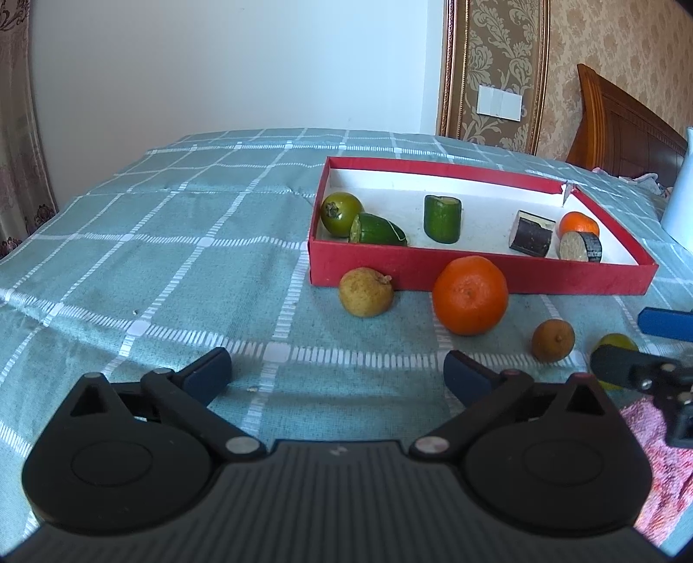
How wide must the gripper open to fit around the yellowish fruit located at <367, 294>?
I'd say 3.0 cm.
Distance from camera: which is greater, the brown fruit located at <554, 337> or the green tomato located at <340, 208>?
The green tomato is deeper.
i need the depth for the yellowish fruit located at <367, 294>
Estimated at 17.2 cm.
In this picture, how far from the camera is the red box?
Roughly 34.2 cm from the viewpoint.
